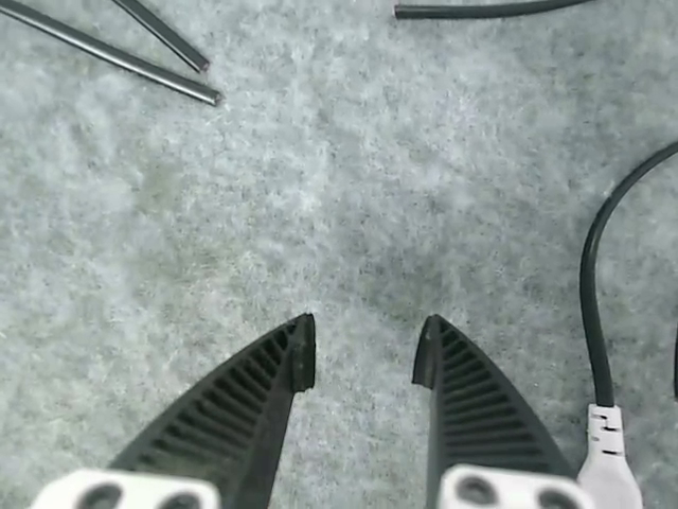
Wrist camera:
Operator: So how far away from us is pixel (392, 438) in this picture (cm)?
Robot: Roughly 16.0 centimetres
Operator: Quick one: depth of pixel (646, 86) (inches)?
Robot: Roughly 6.4 inches
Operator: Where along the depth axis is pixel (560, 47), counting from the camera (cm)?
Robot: Roughly 16.3 centimetres
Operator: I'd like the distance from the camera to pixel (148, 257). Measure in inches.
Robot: Roughly 6.2 inches
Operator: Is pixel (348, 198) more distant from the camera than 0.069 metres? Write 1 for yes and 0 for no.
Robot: 1
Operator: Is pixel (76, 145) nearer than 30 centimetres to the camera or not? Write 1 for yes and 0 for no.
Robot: 1
